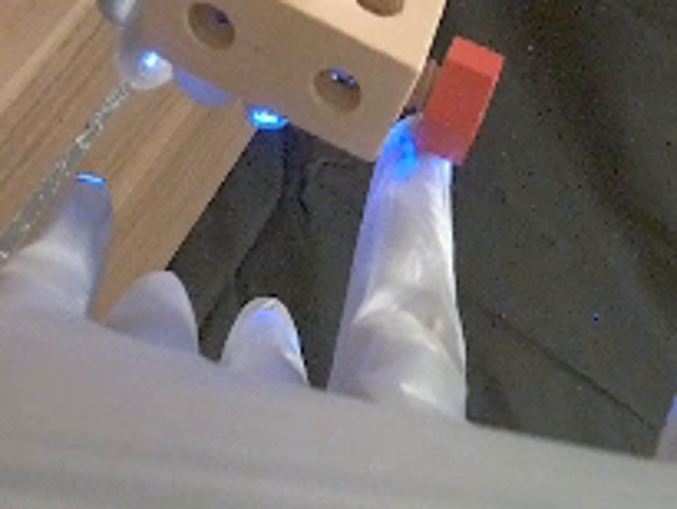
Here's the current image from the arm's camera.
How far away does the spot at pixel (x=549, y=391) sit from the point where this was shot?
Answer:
Approx. 668 millimeters
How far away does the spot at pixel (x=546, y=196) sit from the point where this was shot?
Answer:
Approx. 734 millimeters
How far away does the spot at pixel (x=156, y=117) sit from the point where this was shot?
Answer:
Approx. 460 millimeters
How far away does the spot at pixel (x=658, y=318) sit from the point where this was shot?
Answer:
Approx. 712 millimeters
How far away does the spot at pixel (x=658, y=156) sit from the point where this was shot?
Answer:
Approx. 774 millimeters
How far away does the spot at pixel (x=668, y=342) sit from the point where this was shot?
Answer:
Approx. 706 millimeters
